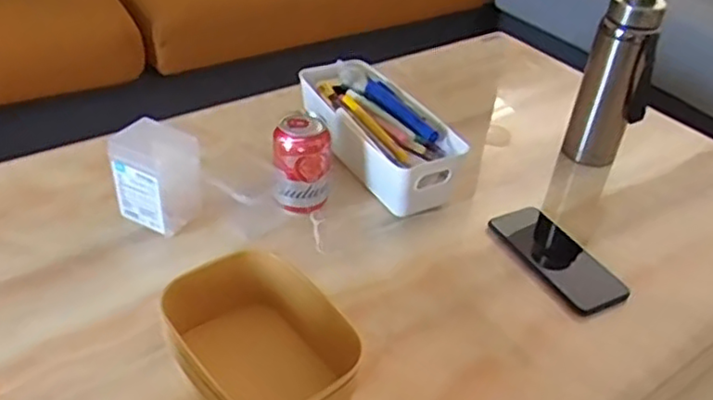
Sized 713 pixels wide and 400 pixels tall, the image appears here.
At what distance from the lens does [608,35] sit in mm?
800

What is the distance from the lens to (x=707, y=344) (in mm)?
653

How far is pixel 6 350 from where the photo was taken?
0.605 meters

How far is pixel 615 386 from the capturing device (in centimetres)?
61.6

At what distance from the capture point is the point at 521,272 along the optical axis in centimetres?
71.2

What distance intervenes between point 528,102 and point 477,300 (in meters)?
0.544

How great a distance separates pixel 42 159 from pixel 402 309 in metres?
0.471

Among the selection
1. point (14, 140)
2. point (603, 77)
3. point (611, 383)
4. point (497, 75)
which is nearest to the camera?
point (611, 383)

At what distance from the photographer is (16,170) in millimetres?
786

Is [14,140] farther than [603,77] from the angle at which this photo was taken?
Yes

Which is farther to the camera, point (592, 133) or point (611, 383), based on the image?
point (592, 133)

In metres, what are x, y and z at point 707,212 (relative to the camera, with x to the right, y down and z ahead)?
(0.424, 0.015, 0.806)

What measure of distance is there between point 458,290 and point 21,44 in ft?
3.463

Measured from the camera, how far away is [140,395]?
0.566m

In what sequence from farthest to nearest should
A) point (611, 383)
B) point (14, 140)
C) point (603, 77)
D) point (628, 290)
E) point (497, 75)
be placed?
point (14, 140), point (497, 75), point (603, 77), point (628, 290), point (611, 383)

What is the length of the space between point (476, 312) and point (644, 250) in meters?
0.234

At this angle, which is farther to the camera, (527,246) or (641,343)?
(527,246)

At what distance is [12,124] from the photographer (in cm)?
137.8

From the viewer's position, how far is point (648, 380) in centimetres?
62.2

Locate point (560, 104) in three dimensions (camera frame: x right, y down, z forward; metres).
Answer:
(0.333, -0.157, 1.092)

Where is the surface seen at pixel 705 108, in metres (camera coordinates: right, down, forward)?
(0.772, -0.202, 1.481)

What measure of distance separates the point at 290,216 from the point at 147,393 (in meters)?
0.267

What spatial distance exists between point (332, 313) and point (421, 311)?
0.486 ft
